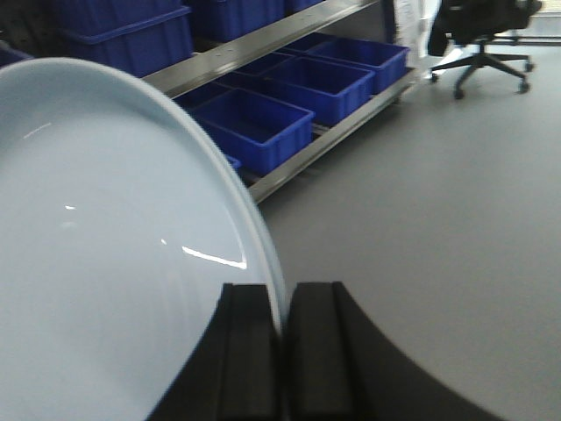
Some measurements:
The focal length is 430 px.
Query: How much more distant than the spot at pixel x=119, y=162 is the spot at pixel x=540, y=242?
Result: About 1.3 meters.
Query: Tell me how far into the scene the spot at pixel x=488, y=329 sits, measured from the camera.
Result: About 1.3 meters.
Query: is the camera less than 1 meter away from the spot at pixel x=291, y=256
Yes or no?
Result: No.
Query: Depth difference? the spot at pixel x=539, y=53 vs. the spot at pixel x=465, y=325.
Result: About 1.8 meters.
